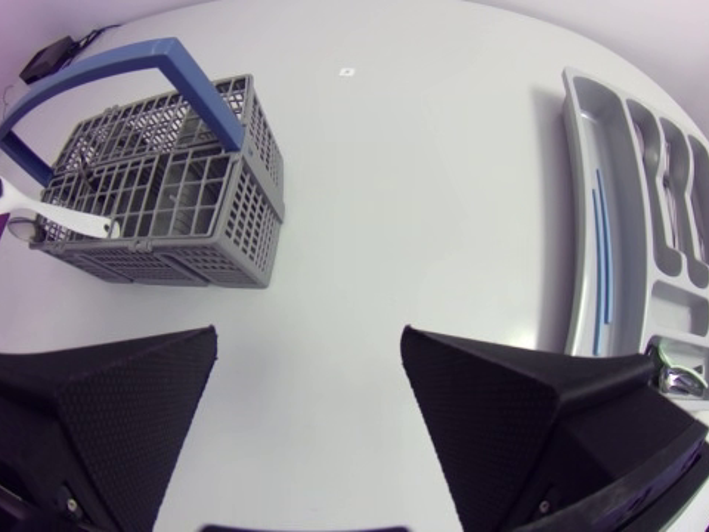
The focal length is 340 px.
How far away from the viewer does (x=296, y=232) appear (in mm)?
311

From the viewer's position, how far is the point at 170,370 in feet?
0.223

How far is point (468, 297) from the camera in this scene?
27.9 centimetres

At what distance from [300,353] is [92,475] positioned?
242 millimetres

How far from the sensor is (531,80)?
0.358 meters

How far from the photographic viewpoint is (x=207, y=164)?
0.198 m

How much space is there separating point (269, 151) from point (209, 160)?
0.291 ft

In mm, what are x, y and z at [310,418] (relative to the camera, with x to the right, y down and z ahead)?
(-33, 127, 256)

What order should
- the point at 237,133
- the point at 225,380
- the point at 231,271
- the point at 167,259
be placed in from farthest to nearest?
the point at 225,380
the point at 231,271
the point at 167,259
the point at 237,133

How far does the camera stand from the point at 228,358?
277 millimetres

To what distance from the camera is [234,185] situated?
193 mm

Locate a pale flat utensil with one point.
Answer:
(55, 217)

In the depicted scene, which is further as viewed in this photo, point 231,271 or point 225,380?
point 225,380

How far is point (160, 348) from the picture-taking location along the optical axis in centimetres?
6.4

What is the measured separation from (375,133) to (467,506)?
342mm

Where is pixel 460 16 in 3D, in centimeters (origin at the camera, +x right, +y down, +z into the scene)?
(18.6, -39.3, 41.3)

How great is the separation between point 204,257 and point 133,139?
0.417ft

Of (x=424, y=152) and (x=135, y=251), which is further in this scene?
(x=424, y=152)
